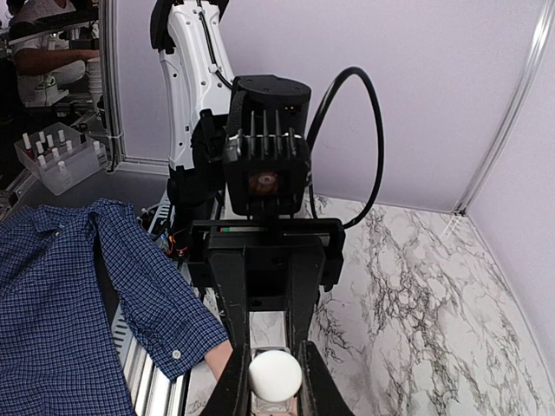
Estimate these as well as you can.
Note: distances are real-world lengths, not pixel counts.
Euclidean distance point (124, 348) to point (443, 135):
848 millimeters.
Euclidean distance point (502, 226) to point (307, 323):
796 millimeters.
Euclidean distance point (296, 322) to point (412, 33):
666 millimeters.
